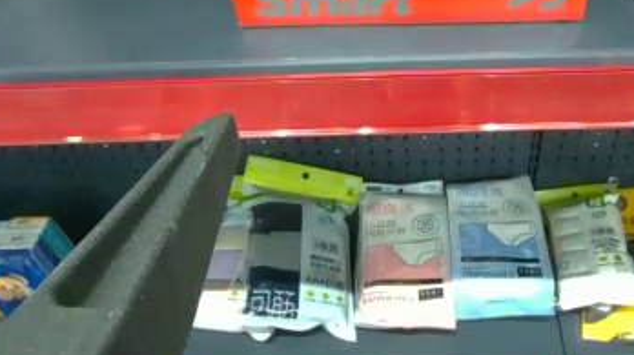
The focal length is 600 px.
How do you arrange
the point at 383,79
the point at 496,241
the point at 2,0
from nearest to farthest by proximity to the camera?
the point at 383,79
the point at 2,0
the point at 496,241

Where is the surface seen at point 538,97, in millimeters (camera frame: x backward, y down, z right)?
(-362, -51, 143)

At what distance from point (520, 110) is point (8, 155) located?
28.14 inches

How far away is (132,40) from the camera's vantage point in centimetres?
42.8

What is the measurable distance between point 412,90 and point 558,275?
0.446 metres

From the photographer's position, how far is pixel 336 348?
28.10 inches

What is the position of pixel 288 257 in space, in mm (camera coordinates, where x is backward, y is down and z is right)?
(-749, 98, -30)

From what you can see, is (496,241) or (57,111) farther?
(496,241)

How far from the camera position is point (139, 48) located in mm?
421

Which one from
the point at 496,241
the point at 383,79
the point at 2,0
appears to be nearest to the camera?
the point at 383,79

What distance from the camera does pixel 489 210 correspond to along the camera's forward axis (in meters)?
0.768

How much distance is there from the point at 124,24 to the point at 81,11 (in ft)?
0.152

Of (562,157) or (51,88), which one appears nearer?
(51,88)

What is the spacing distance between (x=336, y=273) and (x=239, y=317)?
128 mm

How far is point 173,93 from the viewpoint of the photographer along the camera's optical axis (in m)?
0.395

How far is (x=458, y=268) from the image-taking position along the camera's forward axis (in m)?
0.716

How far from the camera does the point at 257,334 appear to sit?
0.725 m

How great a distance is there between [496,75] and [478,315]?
0.427 meters

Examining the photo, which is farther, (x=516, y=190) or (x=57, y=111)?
(x=516, y=190)

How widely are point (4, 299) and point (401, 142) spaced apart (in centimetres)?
52.2

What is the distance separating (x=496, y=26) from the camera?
391mm

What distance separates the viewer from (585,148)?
78.4cm

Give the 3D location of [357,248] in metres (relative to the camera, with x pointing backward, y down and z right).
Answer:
(-0.778, 0.093, 0.057)
